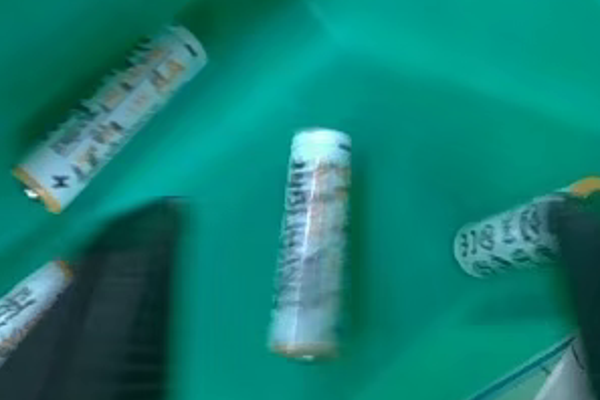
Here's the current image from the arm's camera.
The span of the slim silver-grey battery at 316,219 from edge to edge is 1.4 cm.
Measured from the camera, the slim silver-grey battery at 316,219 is 18.2 cm away.
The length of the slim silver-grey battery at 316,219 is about 5.2 cm.
